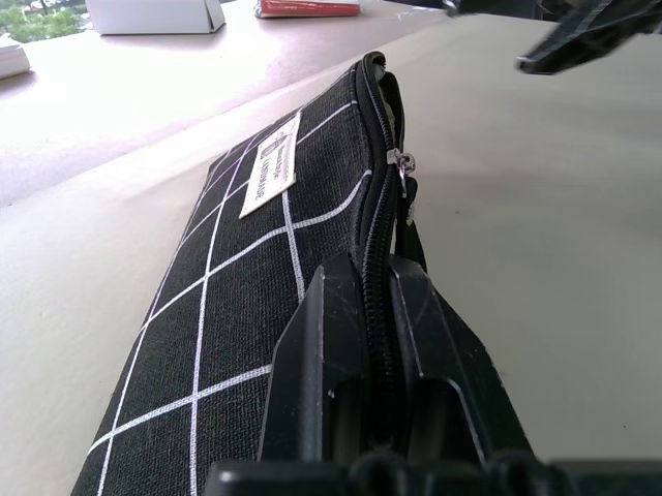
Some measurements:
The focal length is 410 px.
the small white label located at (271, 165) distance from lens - 6.5in
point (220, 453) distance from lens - 3.8in
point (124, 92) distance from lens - 15.7in
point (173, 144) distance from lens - 12.4in
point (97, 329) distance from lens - 7.2in
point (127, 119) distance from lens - 13.8in
